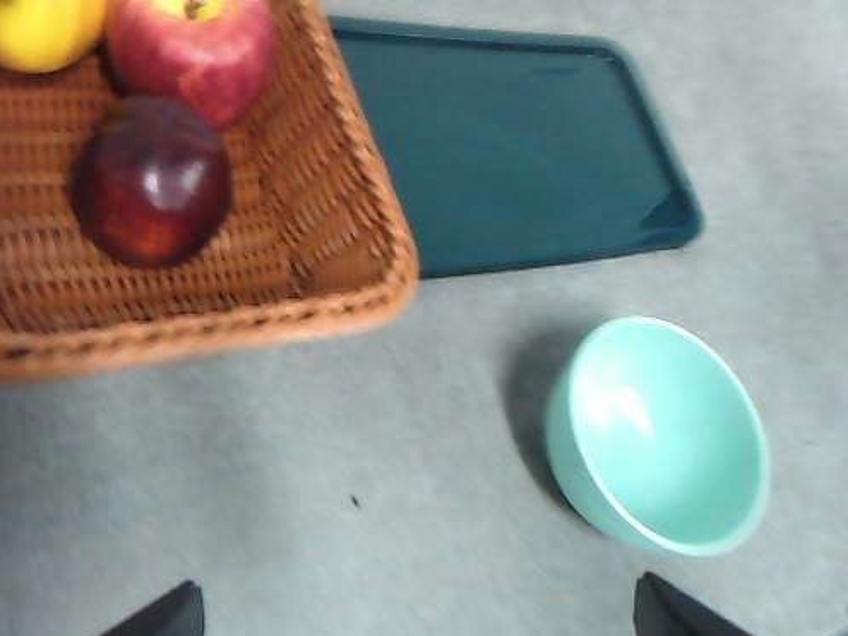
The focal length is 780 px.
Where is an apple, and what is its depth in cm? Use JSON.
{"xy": [201, 52], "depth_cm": 31.7}
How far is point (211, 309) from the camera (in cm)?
34.5
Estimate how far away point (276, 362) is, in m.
0.361
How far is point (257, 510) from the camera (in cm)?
33.4
